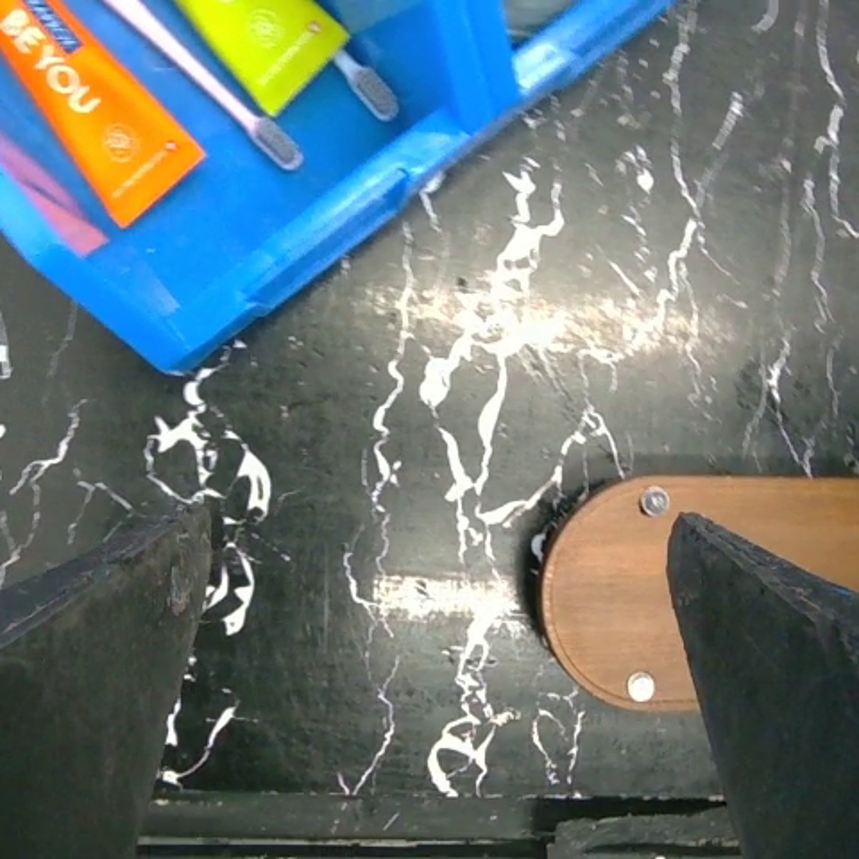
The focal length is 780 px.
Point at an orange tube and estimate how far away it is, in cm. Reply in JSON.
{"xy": [131, 151], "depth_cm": 30.3}
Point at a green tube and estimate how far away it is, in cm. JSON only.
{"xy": [274, 40], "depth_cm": 30.9}
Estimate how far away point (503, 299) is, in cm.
34.2
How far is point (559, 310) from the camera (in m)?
0.345
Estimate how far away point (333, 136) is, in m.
0.326
